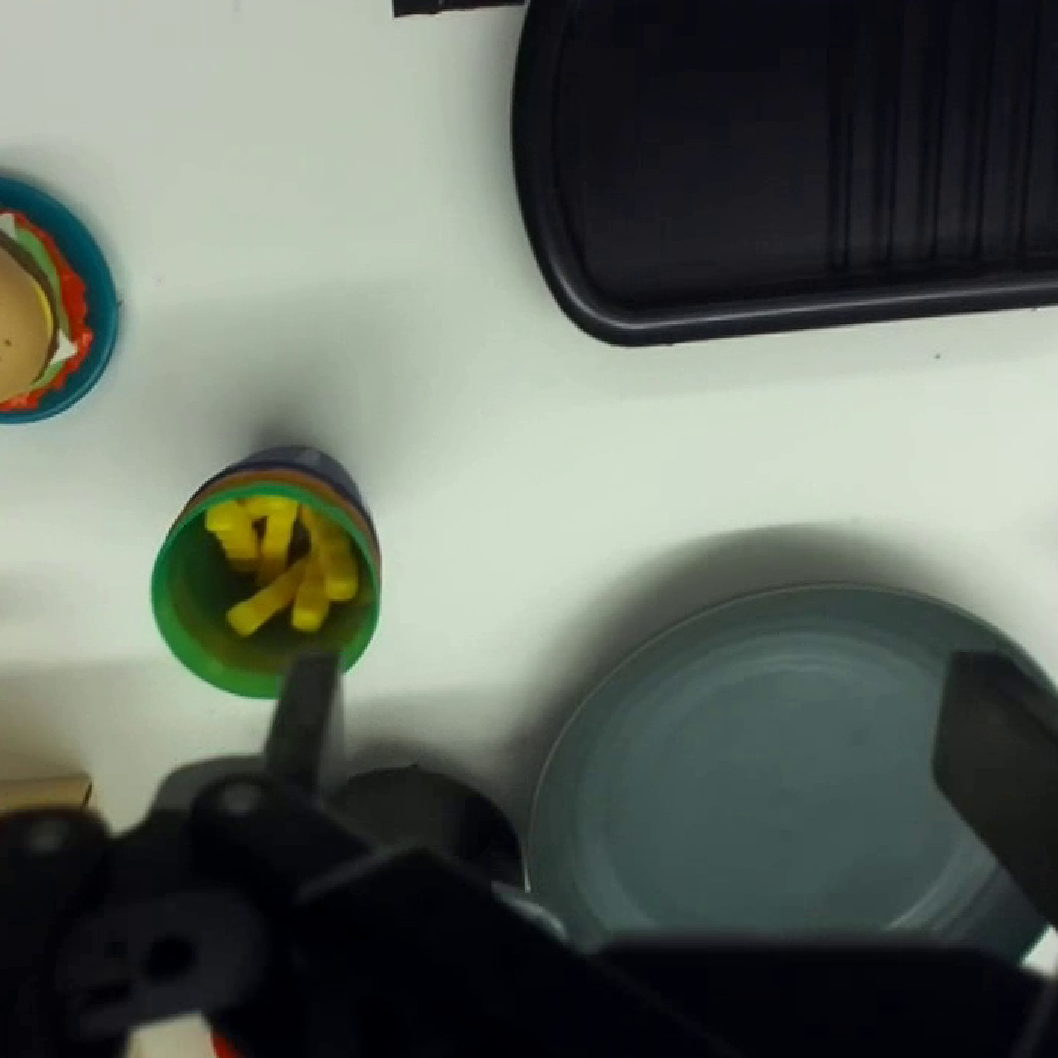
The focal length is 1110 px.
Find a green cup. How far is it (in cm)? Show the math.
Pixel: (293, 473)
Edge pixels: (155, 616), (375, 534)
Apparent size = √((375 − 155)² + (616 − 534)²) = 235 px
True size ≈ 8.3 cm
Depth = focal length × true size ÷ apparent size = 1110 × 8.3 ÷ 235 = 39.2 cm
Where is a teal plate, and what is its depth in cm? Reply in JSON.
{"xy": [743, 812], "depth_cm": 53.8}
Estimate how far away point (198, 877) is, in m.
0.111
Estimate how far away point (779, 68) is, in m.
0.425
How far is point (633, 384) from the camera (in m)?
0.472
